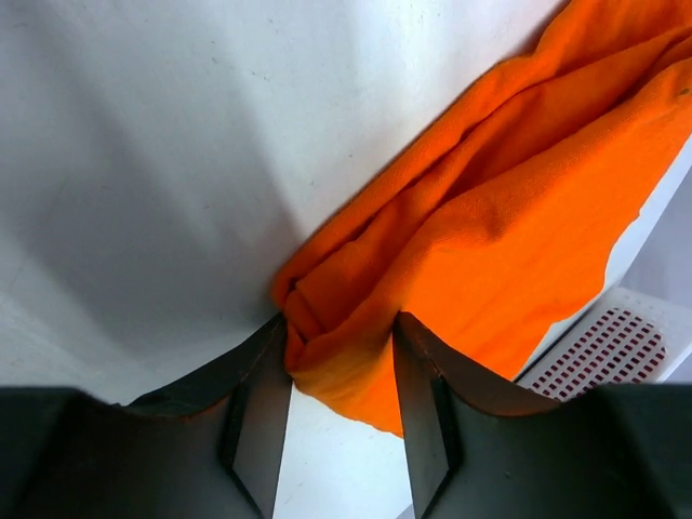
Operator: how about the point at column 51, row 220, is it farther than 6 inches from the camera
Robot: No
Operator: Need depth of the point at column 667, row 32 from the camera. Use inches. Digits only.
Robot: 5.6
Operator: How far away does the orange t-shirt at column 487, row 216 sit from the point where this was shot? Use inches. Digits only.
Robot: 5.3
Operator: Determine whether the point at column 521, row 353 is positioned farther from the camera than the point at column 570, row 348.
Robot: No
